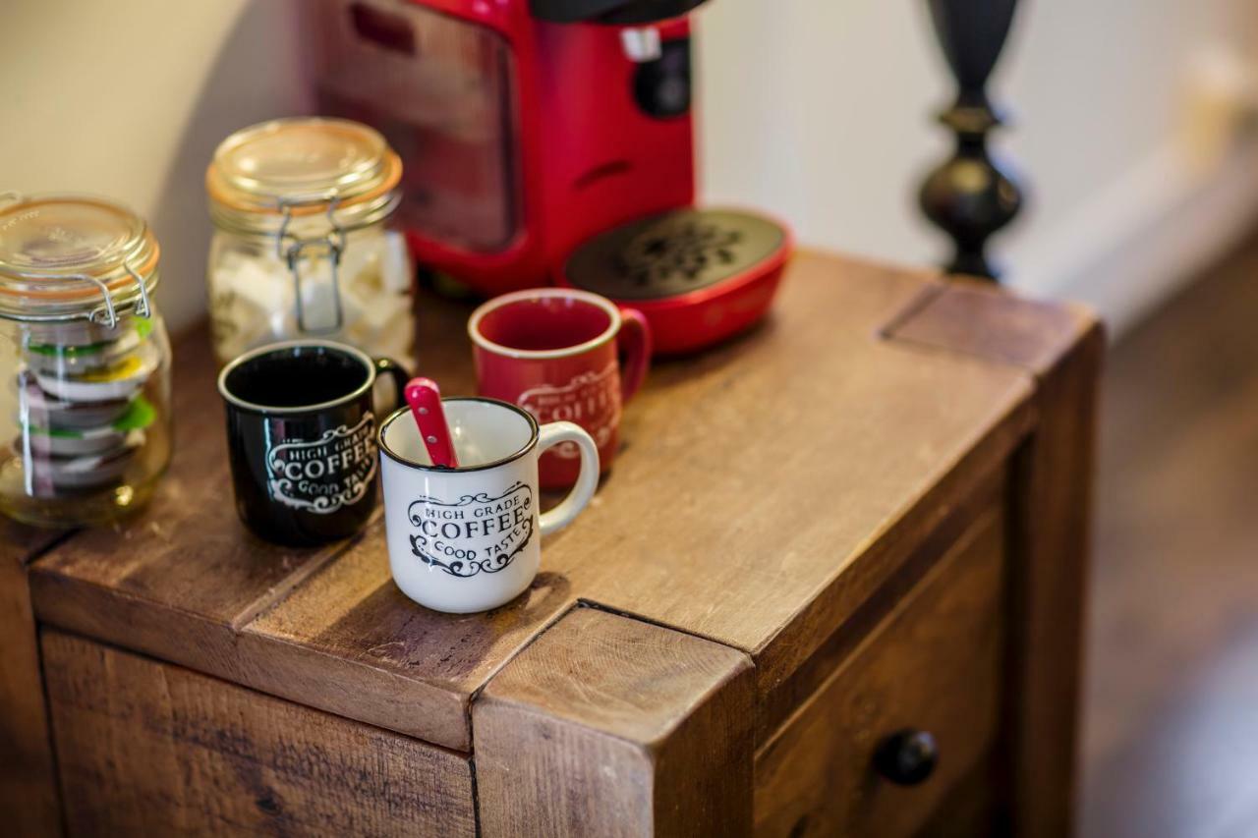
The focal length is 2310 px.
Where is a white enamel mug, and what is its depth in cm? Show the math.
Pixel: (475, 503)
Endpoints: (412, 596), (533, 418)
Size in pixels = sqrt((533 - 412)**2 + (596 - 418)**2) = 215 px
Real size ~ 10.7 cm
Depth = focal length * real size / size in pixels = 2310 * 10.7 / 215 = 115.0 cm
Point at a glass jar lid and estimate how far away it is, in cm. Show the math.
Pixel: (304, 167)
Endpoints: (205, 175), (399, 162)
Size in pixels = sqrt((399 - 205)**2 + (175 - 162)**2) = 194 px
Real size ~ 11.0 cm
Depth = focal length * real size / size in pixels = 2310 * 11.0 / 194 = 131.0 cm
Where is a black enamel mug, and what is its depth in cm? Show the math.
Pixel: (305, 438)
Endpoints: (300, 543), (307, 340)
Size in pixels = sqrt((307 - 300)**2 + (543 - 340)**2) = 203 px
Real size ~ 10.6 cm
Depth = focal length * real size / size in pixels = 2310 * 10.6 / 203 = 120.6 cm
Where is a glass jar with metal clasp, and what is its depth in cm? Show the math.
Pixel: (309, 238)
Endpoints: (283, 120), (328, 336)
Size in pixels = sqrt((328 - 283)**2 + (336 - 120)**2) = 221 px
Real size ~ 12.5 cm
Depth = focal length * real size / size in pixels = 2310 * 12.5 / 221 = 130.7 cm
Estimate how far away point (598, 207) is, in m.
1.463
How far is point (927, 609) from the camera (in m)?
1.359
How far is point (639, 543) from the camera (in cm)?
122.3
